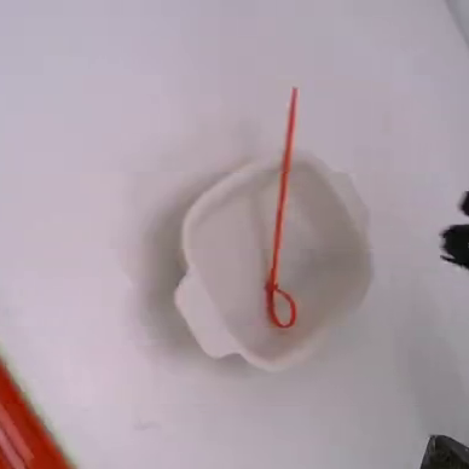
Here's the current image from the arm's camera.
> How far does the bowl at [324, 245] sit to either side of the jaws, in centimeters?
right by 12.8 centimeters
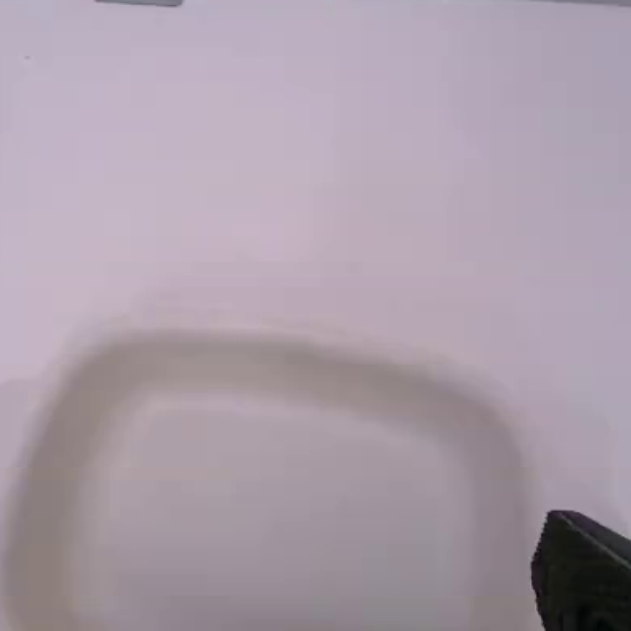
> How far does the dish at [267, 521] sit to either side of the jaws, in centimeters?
right by 1.2 centimeters
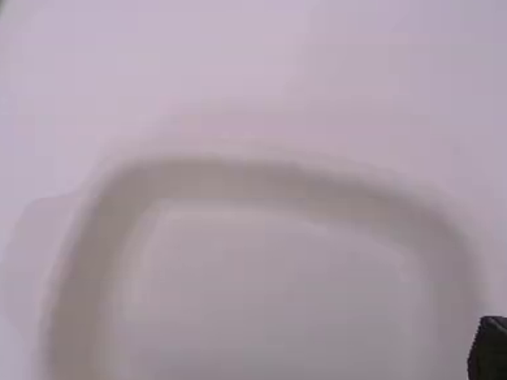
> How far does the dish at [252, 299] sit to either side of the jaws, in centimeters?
right by 1.1 centimeters
